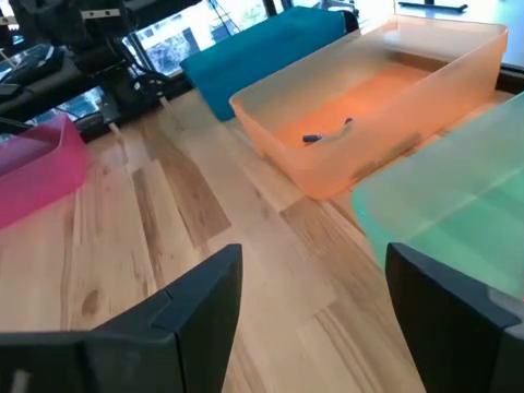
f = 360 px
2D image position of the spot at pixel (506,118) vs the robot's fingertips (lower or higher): higher
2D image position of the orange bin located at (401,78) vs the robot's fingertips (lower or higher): higher
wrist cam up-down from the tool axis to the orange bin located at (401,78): 3.8 centimetres up
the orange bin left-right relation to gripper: right
